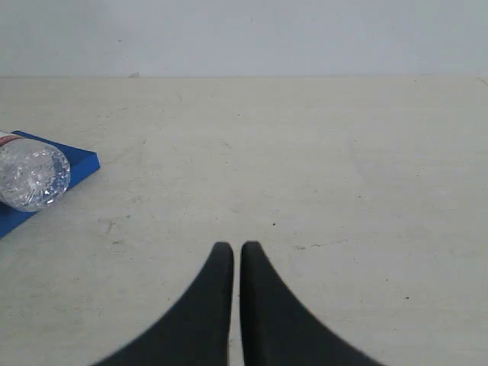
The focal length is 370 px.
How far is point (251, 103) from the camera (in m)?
0.58
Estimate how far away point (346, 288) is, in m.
0.30
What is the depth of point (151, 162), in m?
0.46
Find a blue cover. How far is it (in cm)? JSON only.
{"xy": [84, 160], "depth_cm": 42.1}
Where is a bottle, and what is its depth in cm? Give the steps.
Position in the image: (34, 168)
Edges: (35, 140), (35, 210)
Apparent size = 210 − 140 = 70 px
Actual size ≈ 6.6 cm
Distance from the camera = focal length × actual size / apparent size = 370 × 6.6 / 70 = 34.9 cm
